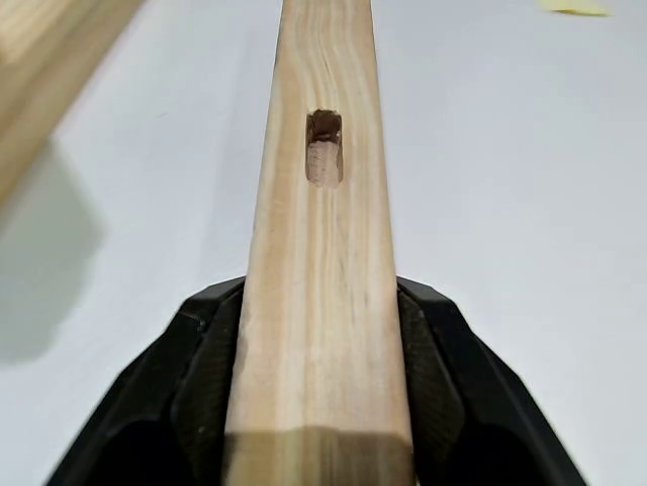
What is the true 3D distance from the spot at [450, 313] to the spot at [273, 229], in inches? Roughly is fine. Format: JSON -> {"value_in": 2}
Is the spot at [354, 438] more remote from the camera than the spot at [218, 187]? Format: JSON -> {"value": false}
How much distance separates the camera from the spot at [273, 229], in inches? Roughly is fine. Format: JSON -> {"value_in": 3}
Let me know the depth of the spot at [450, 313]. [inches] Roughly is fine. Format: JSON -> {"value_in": 3}
